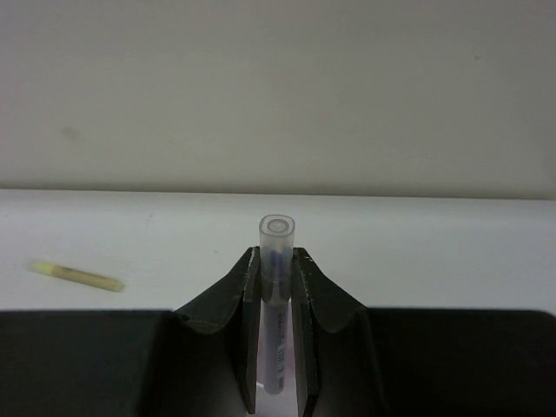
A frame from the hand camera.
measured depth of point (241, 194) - 44.9 cm
